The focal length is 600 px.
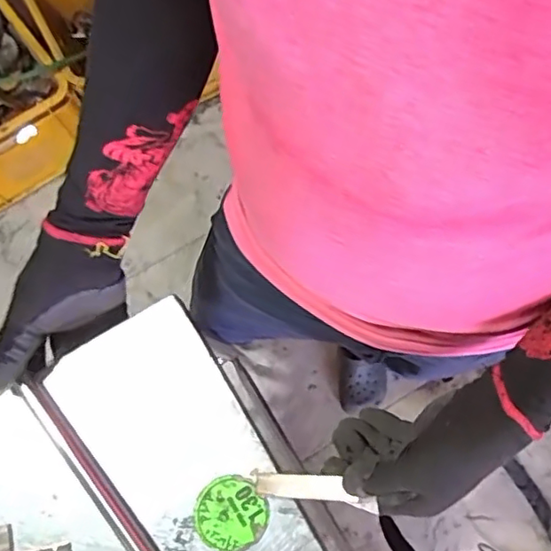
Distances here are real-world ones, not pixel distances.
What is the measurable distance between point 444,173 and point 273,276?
288 millimetres

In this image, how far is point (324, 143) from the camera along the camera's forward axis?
0.306 meters

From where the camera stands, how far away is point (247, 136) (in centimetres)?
37.9

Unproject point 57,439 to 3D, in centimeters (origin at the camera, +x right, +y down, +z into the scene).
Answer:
(-20.0, 15.5, 56.9)

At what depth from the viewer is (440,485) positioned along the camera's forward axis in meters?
0.447

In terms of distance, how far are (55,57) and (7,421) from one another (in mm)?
1088

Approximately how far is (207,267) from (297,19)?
1.699 feet

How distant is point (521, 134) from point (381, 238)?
0.119 metres

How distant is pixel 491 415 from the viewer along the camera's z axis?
42.7cm

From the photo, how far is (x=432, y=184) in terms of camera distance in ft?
0.934

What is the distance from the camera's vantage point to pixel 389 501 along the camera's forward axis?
46.5 centimetres

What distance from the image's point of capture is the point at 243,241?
57.4 cm

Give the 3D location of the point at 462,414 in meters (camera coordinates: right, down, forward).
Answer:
(0.145, 0.108, 0.438)

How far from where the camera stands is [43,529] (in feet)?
1.811

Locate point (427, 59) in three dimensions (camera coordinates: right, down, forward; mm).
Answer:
(62, -86, 238)

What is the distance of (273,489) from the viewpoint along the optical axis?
0.524 m

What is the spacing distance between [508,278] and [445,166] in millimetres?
137
